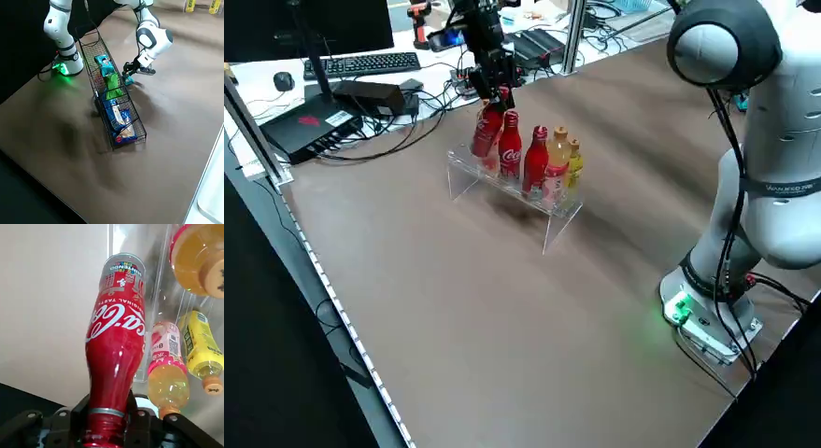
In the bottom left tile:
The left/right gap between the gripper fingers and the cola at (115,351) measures 0.4 cm right.
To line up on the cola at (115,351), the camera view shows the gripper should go up.
